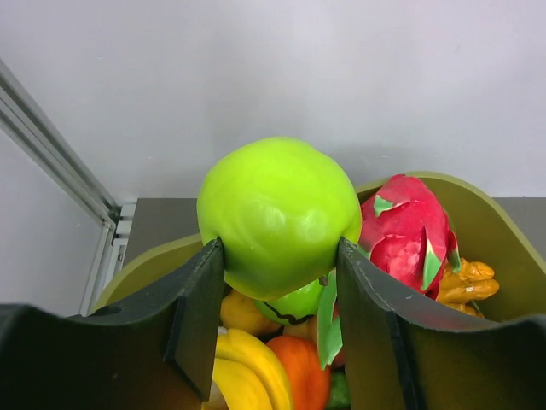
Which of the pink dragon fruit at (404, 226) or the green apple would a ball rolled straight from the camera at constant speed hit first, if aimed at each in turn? the green apple
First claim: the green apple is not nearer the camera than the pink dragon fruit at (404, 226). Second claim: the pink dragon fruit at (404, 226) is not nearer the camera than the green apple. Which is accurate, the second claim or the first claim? the second claim
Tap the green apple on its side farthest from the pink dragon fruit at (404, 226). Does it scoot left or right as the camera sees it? right
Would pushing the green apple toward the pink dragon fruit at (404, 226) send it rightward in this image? yes
